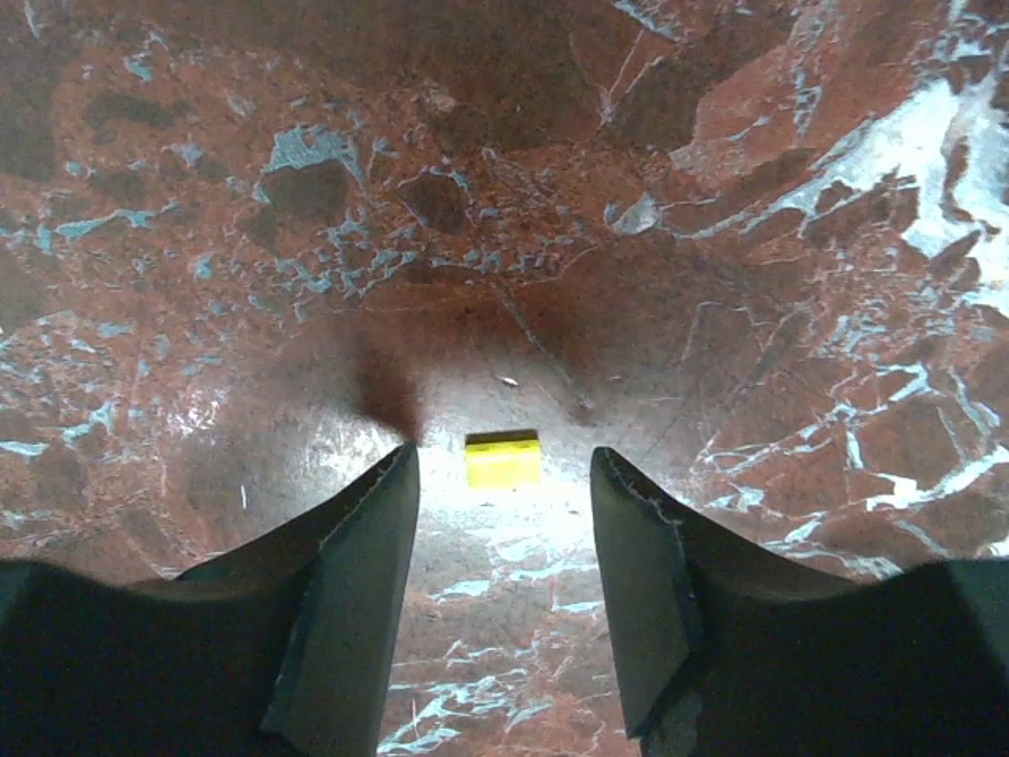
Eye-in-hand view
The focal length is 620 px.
**How wide does the small yellow fuse measure in cm? A rough figure will do.**
2 centimetres

**depth of the small yellow fuse
A. 16 centimetres B. 53 centimetres C. 29 centimetres**
A. 16 centimetres

